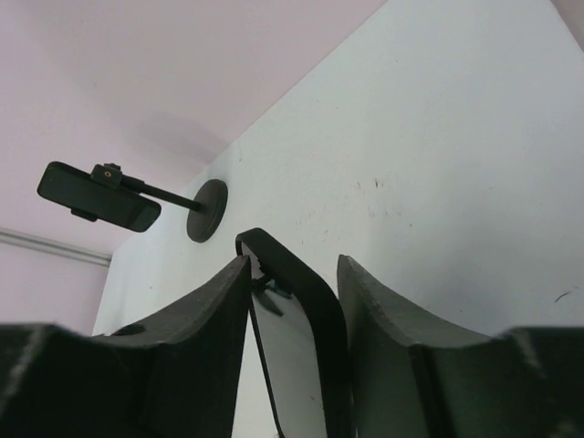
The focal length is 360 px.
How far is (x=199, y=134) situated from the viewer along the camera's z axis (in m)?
0.618

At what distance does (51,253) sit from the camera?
98.4 cm

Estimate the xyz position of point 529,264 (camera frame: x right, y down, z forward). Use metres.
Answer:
(0.144, 0.026, 0.218)

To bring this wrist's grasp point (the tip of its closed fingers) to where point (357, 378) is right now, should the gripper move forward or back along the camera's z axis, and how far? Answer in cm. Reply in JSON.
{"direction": "back", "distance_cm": 5.7}

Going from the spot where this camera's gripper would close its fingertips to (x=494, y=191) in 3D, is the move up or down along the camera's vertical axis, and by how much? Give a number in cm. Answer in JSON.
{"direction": "up", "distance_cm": 3.9}

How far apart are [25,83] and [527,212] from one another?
0.651m

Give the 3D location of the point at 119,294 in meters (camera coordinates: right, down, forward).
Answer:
(-0.429, 0.177, 0.864)

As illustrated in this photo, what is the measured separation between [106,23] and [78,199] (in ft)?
0.750

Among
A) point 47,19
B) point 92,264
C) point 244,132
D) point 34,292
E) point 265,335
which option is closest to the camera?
point 265,335

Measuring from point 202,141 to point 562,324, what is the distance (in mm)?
576

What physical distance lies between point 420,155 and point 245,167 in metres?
0.316

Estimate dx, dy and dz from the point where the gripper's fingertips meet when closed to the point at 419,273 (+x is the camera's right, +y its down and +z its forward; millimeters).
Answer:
(96, 23, 124)

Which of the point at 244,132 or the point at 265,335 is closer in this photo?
the point at 265,335

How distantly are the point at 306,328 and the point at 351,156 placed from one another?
28.5 cm

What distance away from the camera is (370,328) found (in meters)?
0.075

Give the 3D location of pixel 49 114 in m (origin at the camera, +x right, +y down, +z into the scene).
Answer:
(-0.399, -0.174, 0.572)

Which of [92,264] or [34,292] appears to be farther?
[92,264]

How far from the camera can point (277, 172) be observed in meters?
0.486

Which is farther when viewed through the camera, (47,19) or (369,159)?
(47,19)

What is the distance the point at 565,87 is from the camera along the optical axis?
23.7 cm

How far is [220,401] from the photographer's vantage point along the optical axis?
0.086 metres

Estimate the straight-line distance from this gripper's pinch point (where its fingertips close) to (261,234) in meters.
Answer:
0.018

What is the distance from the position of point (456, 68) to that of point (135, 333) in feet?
1.104

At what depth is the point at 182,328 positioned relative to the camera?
0.075 m

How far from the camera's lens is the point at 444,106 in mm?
308

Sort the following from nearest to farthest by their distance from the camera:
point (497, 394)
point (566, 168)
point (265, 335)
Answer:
point (497, 394)
point (265, 335)
point (566, 168)

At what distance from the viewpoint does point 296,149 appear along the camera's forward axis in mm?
468
